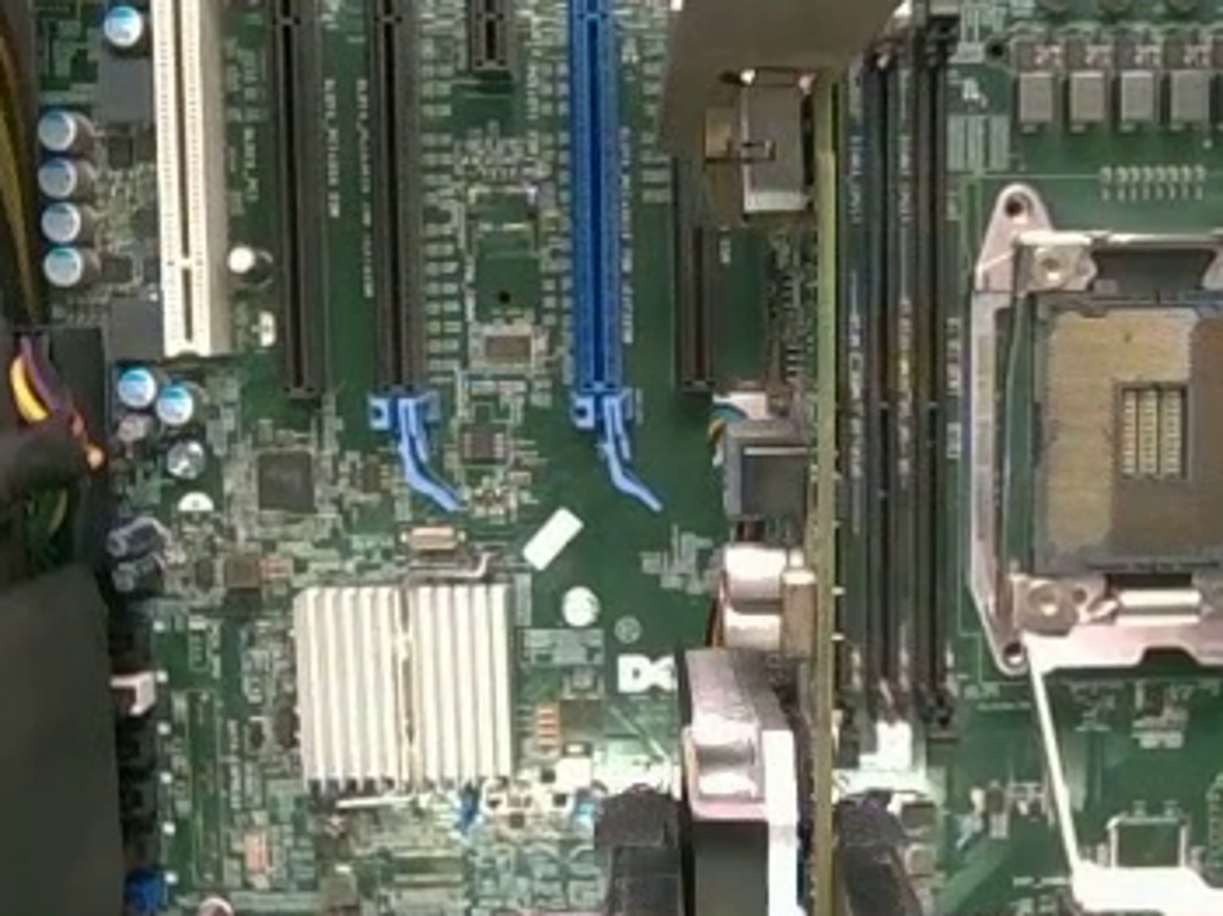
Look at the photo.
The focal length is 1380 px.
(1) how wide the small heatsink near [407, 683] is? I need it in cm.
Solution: Best guess: 4.4cm.
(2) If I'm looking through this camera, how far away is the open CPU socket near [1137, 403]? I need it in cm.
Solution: 28.8cm from the camera.
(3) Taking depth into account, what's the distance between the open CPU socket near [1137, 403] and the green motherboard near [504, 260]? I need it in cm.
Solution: I get 13.5cm.
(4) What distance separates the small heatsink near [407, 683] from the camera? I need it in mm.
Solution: Roughly 288mm from the viewpoint.
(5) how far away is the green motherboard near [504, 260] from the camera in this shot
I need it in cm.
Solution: 28.6cm or so.
